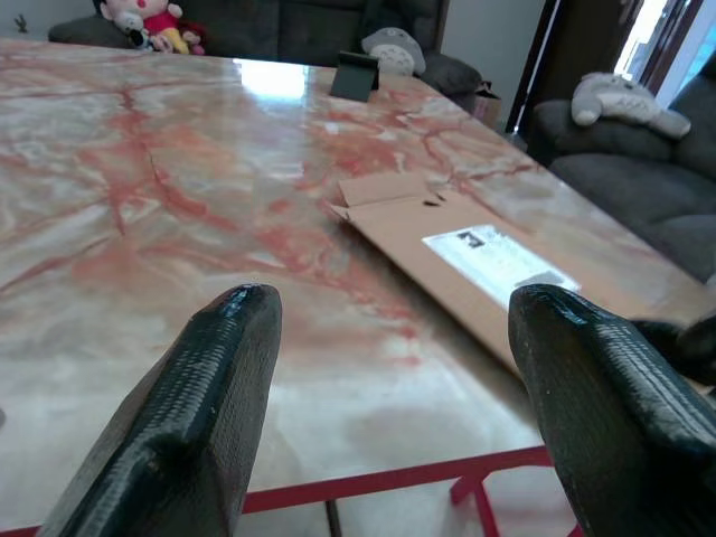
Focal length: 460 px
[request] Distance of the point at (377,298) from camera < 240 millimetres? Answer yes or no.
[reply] No.
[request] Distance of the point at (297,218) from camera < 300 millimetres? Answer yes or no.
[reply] No.
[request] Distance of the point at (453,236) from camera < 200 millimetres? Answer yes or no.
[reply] No.
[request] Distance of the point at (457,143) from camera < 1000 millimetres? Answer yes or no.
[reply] Yes.
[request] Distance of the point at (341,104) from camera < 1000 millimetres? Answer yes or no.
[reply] Yes.
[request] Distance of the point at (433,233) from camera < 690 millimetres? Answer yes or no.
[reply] Yes.
